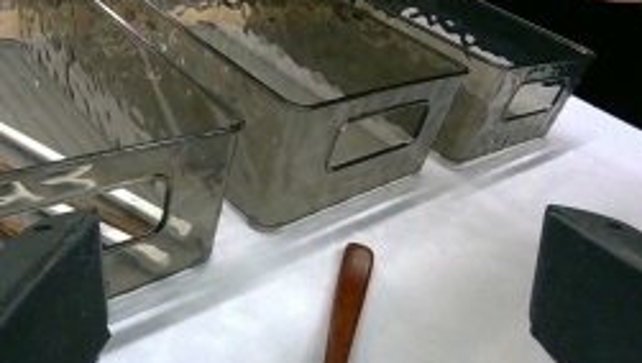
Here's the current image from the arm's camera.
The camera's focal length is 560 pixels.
At what distance from the camera does the point at (351, 54) appear? Answer: 42.4 centimeters
Need the closer of the point at (70, 254) and the point at (195, 47) to the camera. Answer: the point at (70, 254)
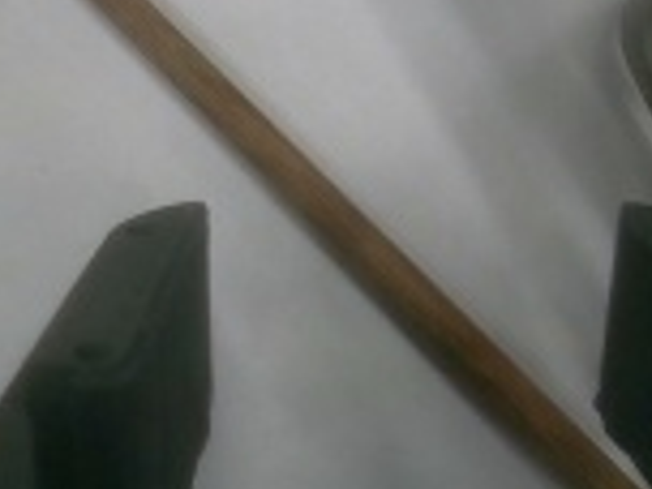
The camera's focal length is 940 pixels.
At what distance from the camera does the point at (233, 263) appear? Answer: 12.6 centimeters
